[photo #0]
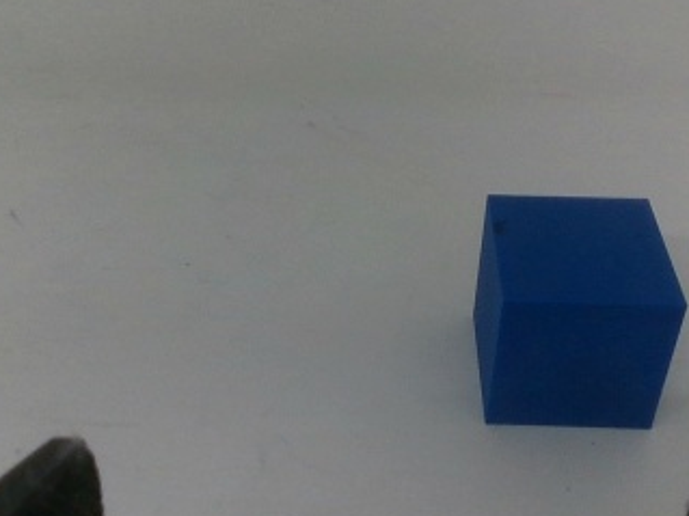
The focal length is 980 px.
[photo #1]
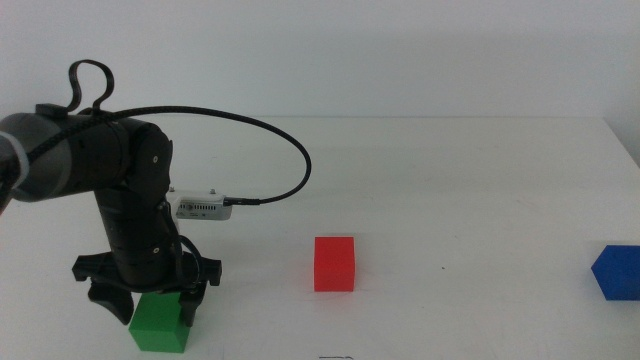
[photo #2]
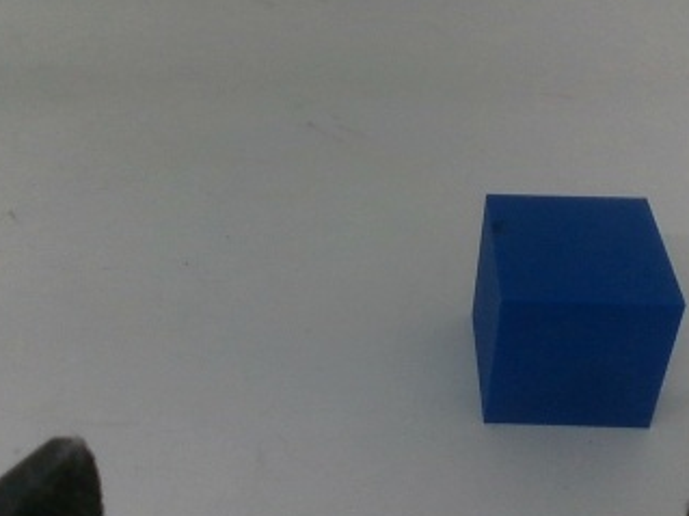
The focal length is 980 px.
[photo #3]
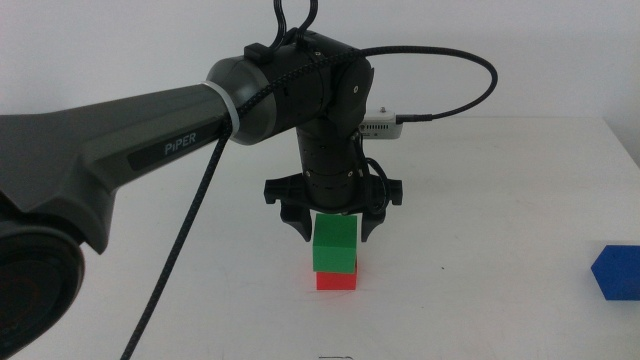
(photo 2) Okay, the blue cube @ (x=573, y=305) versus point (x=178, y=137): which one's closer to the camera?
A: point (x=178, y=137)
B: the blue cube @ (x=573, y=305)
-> B
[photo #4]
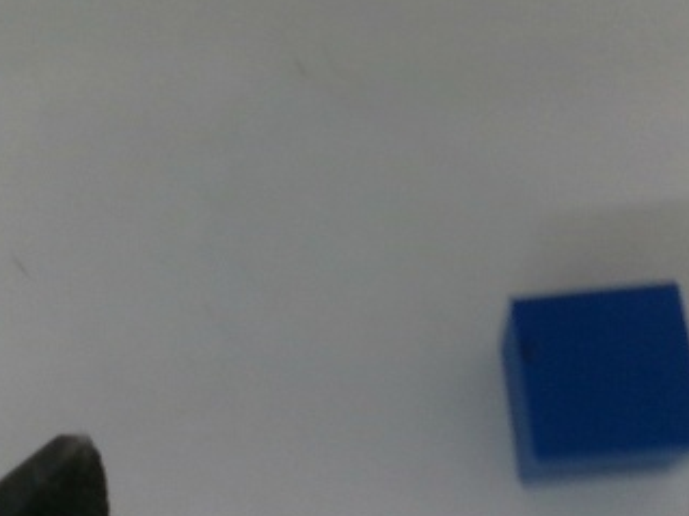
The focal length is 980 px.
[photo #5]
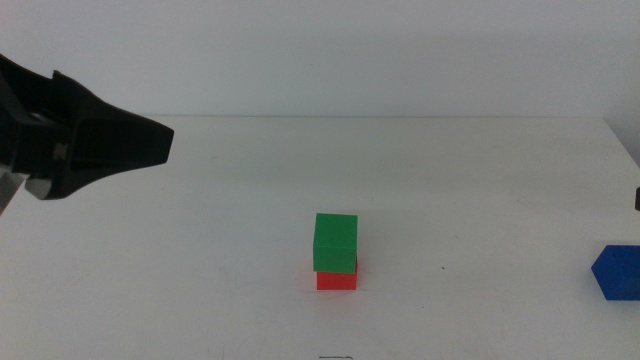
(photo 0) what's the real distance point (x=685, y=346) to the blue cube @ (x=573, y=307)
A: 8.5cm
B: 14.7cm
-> A
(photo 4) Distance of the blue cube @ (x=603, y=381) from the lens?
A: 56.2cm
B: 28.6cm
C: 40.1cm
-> B
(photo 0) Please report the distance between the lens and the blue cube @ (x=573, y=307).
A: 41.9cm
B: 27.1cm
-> B
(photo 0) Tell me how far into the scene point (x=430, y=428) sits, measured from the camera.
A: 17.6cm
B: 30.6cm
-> B
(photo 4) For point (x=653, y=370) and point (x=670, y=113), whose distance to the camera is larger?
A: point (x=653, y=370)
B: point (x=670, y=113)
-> B
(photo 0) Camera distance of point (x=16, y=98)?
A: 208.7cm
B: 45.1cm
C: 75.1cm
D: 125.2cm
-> B
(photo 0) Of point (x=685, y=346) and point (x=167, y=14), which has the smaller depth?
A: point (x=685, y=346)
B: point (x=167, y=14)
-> A
